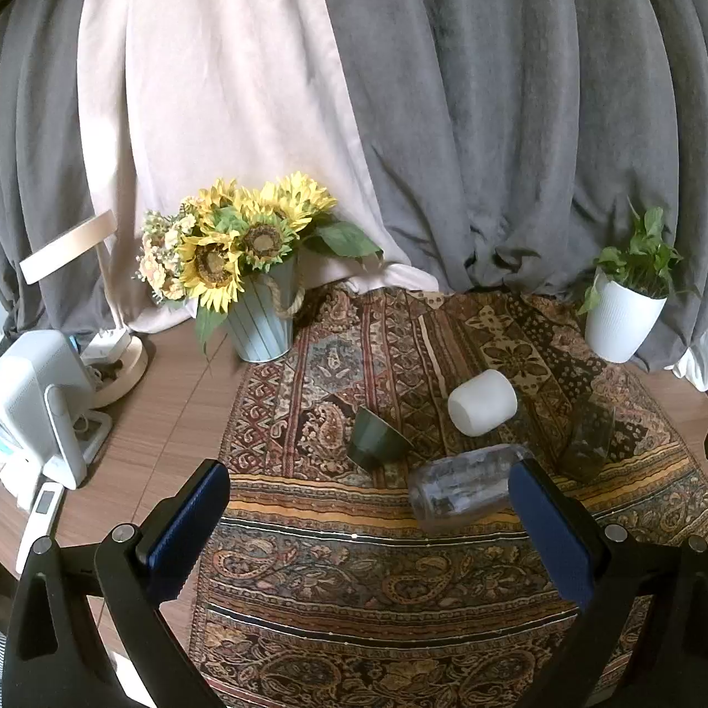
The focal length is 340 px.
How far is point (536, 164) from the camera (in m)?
0.389
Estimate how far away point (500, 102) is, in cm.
35.4
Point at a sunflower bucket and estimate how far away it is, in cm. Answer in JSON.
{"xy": [263, 316], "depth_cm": 46.0}
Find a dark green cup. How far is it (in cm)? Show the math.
Location: (376, 439)
Edges: (352, 429), (397, 462)
Span in pixels = √((397 − 352)² + (462 − 429)²) = 56 px
Actual span ≈ 5.9 cm
Depth = focal length × actual span ÷ span in pixels = 340 × 5.9 ÷ 56 = 35.8 cm
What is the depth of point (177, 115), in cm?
36.1
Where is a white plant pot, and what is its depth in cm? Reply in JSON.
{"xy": [622, 322], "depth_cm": 43.4}
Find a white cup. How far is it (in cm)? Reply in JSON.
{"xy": [482, 402], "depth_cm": 36.9}
